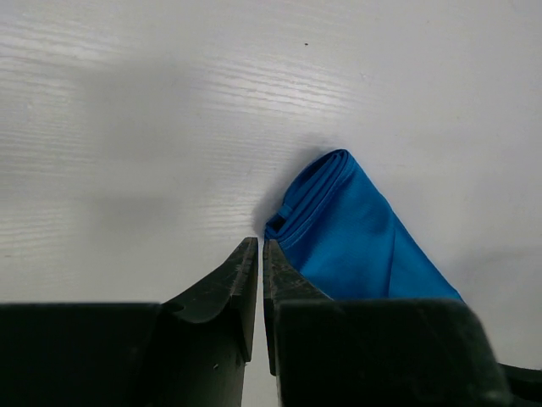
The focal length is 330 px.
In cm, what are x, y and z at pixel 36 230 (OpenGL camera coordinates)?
(-13.2, -1.2, -18.2)

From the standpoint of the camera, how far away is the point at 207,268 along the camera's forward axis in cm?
23.3

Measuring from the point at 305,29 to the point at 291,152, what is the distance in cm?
7.8

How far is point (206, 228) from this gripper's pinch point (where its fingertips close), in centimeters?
8.3

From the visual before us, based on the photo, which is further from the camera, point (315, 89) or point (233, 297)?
point (315, 89)

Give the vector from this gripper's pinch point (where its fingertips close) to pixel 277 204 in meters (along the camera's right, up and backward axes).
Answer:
(0.009, 0.019, -0.090)

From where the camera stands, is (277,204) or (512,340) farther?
(512,340)

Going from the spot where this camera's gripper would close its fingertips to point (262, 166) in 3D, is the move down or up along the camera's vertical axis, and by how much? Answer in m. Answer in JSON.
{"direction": "up", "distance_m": 0.044}

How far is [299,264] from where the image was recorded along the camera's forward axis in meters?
0.239

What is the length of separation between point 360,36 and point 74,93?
181mm

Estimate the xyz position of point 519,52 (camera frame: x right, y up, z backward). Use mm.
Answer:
(218, 138, -290)

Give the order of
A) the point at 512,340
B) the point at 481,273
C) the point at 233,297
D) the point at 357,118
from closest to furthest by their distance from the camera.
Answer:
the point at 233,297
the point at 357,118
the point at 481,273
the point at 512,340

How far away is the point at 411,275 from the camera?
11.88 inches

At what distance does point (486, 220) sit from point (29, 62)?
0.400m

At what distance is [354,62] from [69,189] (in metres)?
0.198

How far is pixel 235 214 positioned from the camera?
0.229 m

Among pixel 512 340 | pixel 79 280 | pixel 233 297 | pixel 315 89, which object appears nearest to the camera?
pixel 233 297

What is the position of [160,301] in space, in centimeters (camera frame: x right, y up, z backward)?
(-7.7, -6.4, -22.6)

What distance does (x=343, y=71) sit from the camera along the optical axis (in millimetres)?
228

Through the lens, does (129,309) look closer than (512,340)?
Yes

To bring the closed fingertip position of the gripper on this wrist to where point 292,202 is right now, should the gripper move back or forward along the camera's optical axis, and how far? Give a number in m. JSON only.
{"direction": "forward", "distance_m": 0.084}

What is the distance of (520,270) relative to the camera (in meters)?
0.406

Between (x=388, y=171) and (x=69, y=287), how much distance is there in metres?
0.243

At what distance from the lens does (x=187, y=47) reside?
0.185 meters

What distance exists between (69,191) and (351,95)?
0.192 metres

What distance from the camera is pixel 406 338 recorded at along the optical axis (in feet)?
0.102

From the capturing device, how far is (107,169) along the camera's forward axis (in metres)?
0.188
